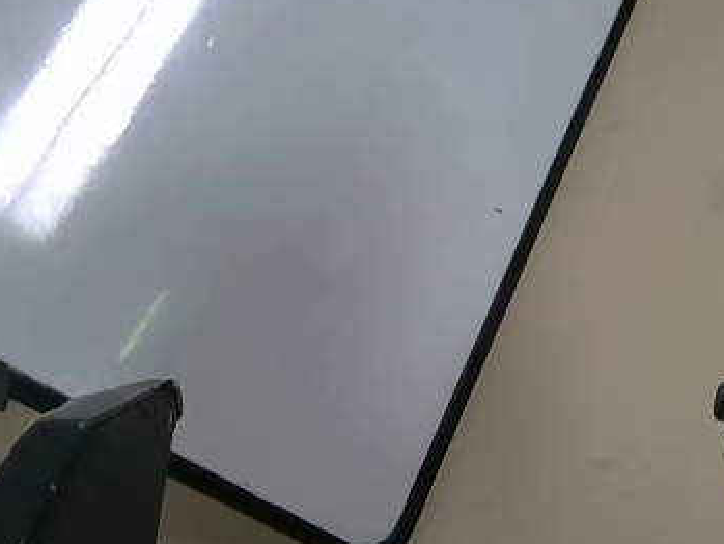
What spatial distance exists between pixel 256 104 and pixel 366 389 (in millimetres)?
65

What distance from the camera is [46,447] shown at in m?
0.073

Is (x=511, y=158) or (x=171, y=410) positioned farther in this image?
(x=511, y=158)

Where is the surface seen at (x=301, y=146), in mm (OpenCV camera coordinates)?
(-13, -27, 179)

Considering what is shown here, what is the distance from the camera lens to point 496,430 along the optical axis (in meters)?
0.182

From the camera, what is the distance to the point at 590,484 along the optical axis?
0.552 feet

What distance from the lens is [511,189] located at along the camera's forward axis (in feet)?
0.680

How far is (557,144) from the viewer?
218mm

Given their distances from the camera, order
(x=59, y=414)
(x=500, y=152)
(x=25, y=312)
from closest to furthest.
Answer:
(x=59, y=414) → (x=25, y=312) → (x=500, y=152)

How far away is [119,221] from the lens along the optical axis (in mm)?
158

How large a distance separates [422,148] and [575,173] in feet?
0.154

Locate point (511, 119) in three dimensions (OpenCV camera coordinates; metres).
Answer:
(0.038, -0.038, 0.211)

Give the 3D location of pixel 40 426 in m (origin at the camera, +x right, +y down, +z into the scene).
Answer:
(-0.031, 0.015, 0.078)

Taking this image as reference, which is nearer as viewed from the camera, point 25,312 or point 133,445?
point 133,445

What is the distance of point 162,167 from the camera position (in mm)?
165

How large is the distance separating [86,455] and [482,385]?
12.8 centimetres

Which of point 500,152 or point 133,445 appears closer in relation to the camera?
point 133,445

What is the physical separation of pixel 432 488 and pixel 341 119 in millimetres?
85

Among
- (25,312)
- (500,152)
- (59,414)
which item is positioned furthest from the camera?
(500,152)

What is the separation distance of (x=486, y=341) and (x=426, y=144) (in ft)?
0.160

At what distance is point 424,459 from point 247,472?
0.043 m

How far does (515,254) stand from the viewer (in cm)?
20.4

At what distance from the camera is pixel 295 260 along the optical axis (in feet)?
0.568
